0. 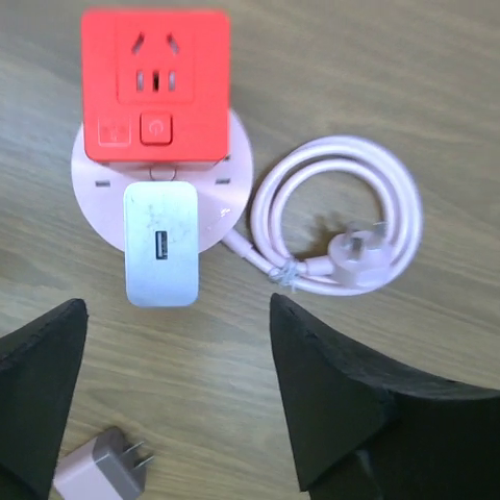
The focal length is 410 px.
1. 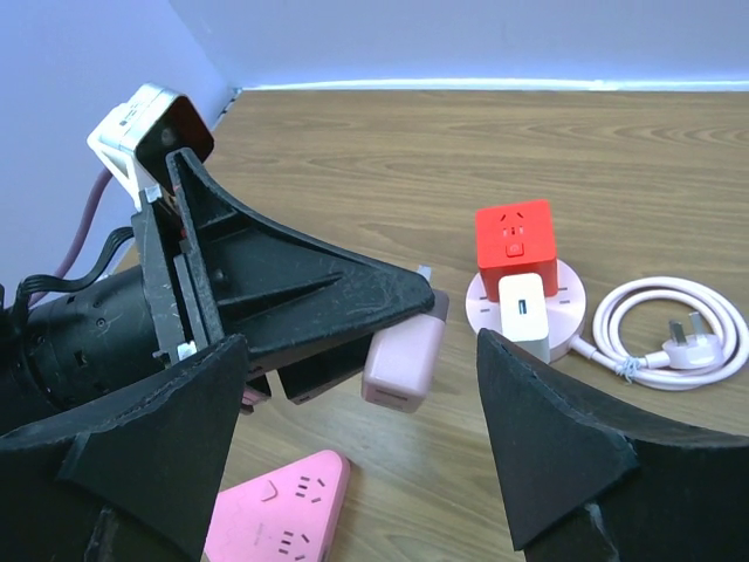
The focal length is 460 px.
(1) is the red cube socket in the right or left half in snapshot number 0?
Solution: left
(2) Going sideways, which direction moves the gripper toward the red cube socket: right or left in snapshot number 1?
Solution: right
